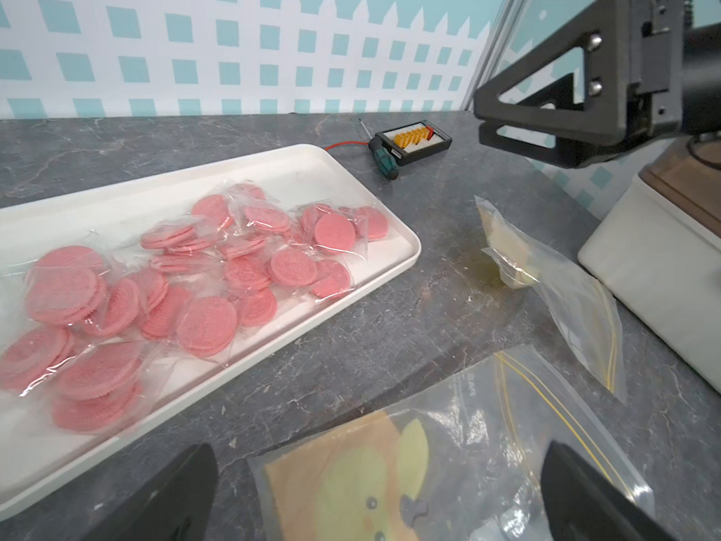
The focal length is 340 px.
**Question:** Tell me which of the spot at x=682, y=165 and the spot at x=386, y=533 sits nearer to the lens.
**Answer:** spot at x=386, y=533

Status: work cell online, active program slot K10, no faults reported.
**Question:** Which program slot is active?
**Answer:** K10

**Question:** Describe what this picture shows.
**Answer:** A white tray of pink discs in clear wrappers sits on a grey tabletop beside two clear zip bags, a screwdriver and a small black case, with part of a black robot gripper in view.

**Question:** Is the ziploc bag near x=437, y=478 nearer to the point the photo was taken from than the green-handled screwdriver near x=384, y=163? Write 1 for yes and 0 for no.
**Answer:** 1

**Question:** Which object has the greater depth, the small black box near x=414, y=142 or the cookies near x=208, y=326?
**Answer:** small black box

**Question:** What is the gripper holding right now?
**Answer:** Nothing

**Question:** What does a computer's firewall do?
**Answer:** Filters network traffic

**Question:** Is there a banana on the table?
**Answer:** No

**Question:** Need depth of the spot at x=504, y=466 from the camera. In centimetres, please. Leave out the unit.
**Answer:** 27.6

